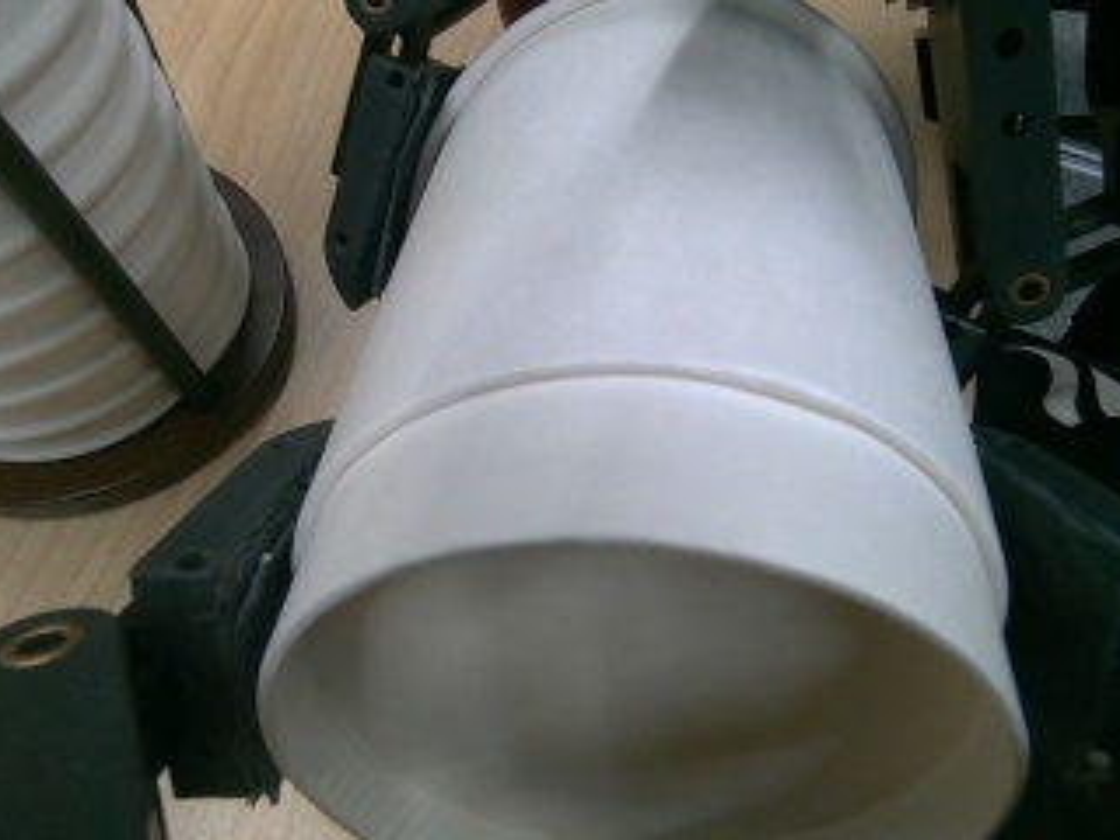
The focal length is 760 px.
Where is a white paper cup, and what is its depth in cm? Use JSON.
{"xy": [722, 404], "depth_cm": 5.5}
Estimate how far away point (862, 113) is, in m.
0.088
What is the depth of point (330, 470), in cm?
6.6
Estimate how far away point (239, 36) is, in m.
0.250
